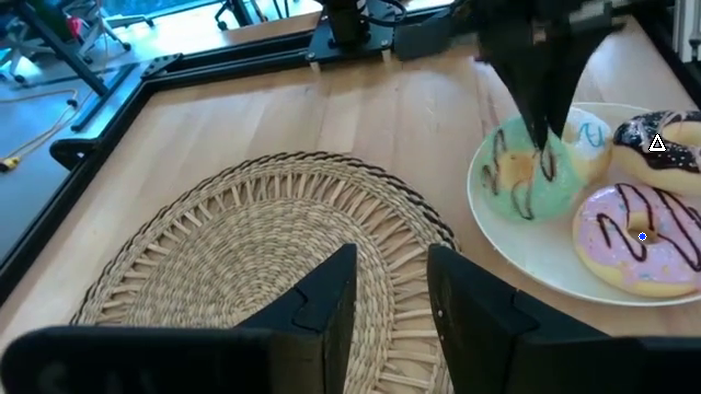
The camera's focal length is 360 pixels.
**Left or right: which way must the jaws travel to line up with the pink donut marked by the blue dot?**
right

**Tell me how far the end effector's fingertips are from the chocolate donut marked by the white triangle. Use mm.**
275 mm

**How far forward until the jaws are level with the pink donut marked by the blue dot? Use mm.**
139 mm

